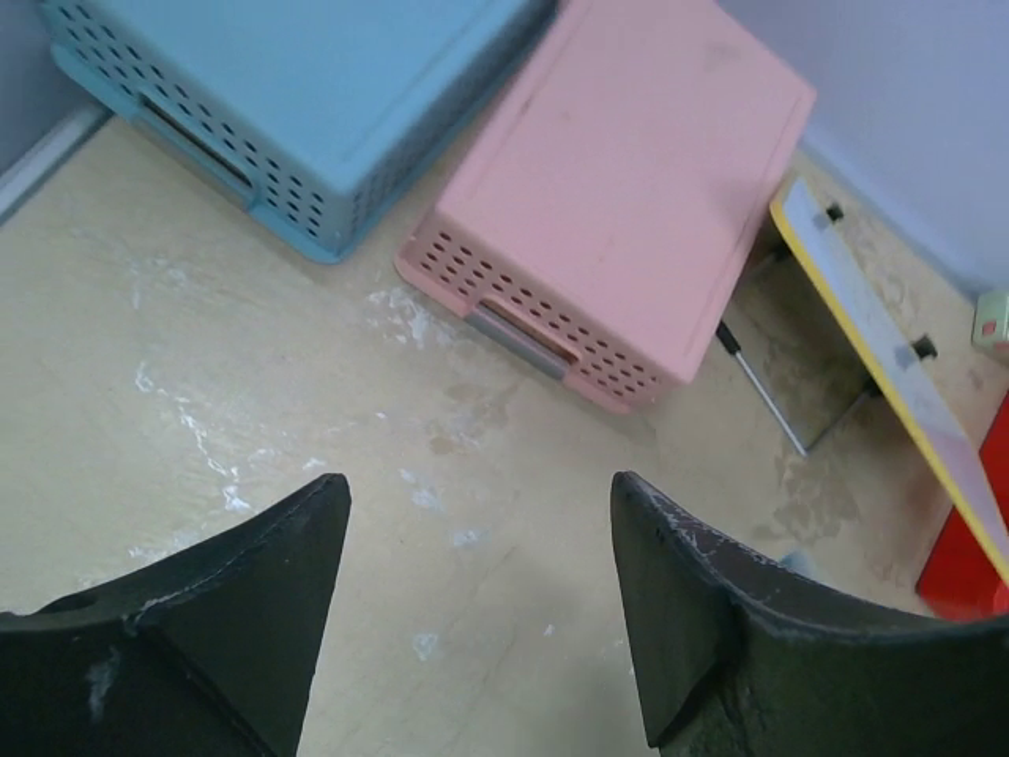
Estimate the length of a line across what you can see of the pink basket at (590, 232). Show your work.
Real size ~ 18.7 cm
Opposite edges: (502, 103), (742, 264)
Size in the image = sqrt((742 - 502)**2 + (264 - 103)**2) = 289 px
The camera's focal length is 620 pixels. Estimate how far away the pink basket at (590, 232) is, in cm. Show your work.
Depth = focal length * real size / size in the image = 620 * 18.7 / 289 = 40.1 cm
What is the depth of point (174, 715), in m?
0.067
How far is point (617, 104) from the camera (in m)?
0.393
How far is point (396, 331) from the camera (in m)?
0.410
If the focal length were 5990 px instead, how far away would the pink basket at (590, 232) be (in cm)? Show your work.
Depth = focal length * real size / size in the image = 5990 * 18.7 / 289 = 387.6 cm
